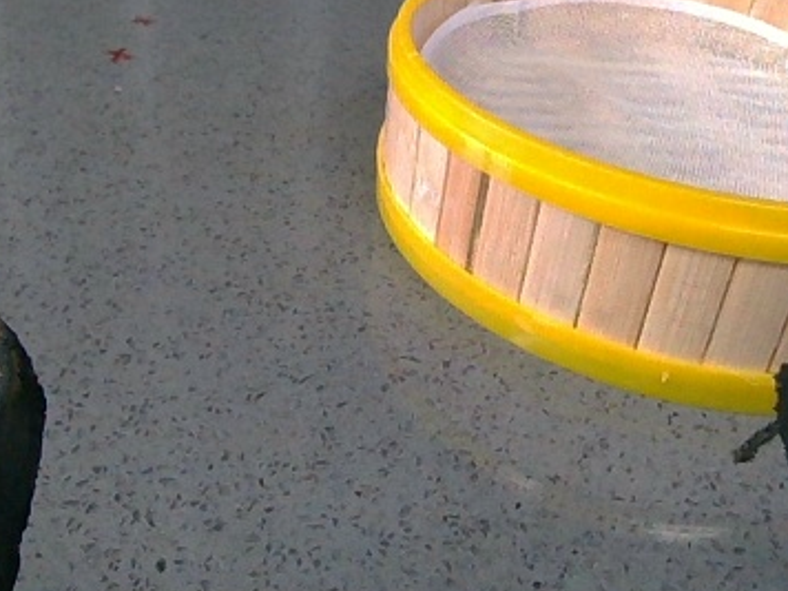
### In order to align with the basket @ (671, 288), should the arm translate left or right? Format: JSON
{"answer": "right"}

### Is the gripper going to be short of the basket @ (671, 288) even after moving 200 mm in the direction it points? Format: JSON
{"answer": false}

